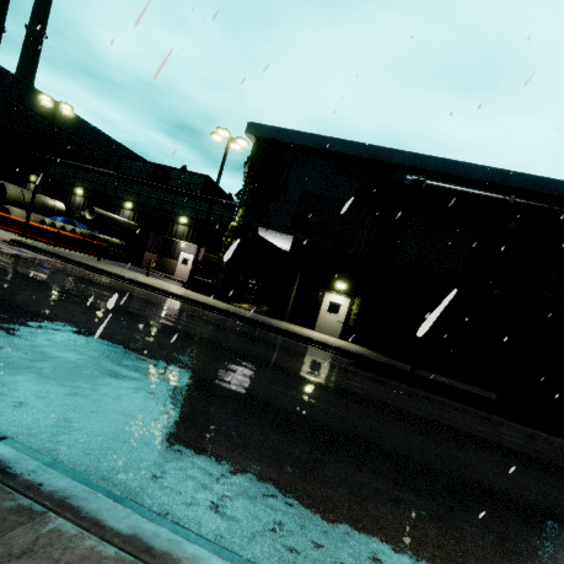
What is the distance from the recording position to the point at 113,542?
7.57ft

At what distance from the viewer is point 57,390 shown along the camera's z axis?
5.02 m

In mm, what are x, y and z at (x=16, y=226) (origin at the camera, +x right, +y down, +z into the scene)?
(-19877, -3954, 30729)

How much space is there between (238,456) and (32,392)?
8.60ft

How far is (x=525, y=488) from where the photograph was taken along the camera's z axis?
636 centimetres

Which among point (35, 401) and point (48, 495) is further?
point (35, 401)

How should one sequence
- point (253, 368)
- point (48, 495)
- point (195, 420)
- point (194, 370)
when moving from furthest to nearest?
point (253, 368), point (194, 370), point (195, 420), point (48, 495)

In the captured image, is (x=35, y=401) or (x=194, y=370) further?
(x=194, y=370)

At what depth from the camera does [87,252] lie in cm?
3191

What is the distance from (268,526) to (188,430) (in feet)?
6.27

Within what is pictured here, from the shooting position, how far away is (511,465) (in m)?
7.57

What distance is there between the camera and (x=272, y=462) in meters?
4.64

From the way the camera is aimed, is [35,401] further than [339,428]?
No

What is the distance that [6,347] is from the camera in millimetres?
6087

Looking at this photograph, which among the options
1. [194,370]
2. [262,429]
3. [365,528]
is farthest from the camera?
[194,370]

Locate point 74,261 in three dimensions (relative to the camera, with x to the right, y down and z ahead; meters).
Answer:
(-11.47, -1.03, 22.39)

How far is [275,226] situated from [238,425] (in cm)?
1945

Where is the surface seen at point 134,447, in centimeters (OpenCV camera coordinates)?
(-157, 179, 409)

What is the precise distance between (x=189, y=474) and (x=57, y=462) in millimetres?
1204

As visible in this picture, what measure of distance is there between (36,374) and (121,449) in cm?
220

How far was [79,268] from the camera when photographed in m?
21.3

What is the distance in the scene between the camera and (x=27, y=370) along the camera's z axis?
212 inches

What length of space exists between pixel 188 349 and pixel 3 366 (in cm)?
455
